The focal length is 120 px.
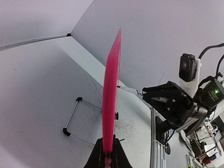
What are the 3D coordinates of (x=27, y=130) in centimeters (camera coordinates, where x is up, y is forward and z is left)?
(-11.3, 21.5, 18.9)

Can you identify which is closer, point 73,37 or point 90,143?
point 90,143

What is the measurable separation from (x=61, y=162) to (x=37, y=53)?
386 millimetres

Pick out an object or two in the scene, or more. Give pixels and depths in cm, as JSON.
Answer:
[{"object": "pink strip", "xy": [110, 94], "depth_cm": 5.9}]

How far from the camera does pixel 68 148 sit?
25.6 cm

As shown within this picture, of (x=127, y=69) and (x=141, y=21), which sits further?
(x=127, y=69)

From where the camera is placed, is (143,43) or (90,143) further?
(143,43)

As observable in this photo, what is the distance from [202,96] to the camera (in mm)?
222

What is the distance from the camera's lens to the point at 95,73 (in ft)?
1.923

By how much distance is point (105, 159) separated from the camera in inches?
2.69

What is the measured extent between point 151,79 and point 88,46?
1.461ft

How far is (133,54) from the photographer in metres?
0.668

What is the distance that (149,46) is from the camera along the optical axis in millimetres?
624

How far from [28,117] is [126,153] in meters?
0.330

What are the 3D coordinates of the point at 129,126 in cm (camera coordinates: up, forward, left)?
(-19.1, 48.1, -9.0)

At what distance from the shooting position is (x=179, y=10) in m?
0.497

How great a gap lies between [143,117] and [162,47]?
40.6 cm

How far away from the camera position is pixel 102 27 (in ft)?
2.156
